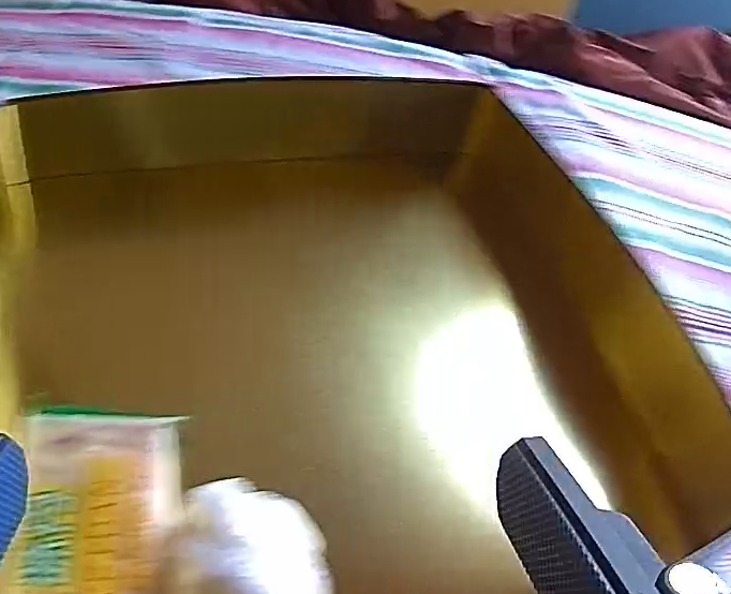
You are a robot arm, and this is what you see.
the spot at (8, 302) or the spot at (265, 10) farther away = spot at (265, 10)
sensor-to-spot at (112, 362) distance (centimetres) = 25.0
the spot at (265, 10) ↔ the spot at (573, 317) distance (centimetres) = 41.0
